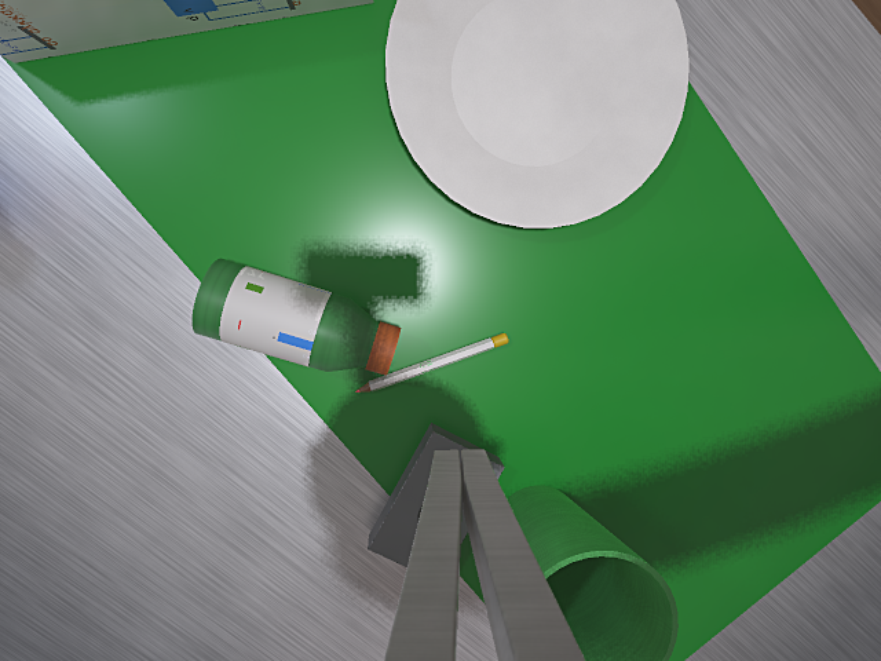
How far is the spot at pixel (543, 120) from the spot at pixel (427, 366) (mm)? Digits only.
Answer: 170
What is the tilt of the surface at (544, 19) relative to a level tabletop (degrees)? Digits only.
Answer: 0
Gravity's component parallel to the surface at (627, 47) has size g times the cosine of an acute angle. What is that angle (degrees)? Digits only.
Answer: 66
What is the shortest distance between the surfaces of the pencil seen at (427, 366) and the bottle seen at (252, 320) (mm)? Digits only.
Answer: 10
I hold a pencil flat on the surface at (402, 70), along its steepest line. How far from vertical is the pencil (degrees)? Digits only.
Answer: 69
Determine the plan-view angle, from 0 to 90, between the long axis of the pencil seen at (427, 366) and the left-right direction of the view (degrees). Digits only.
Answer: 19
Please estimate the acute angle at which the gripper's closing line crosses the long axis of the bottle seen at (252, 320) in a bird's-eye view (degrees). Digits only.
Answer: 18
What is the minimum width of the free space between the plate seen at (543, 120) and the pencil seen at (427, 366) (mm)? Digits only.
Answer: 68
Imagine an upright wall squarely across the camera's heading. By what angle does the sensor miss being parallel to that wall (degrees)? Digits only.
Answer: 82
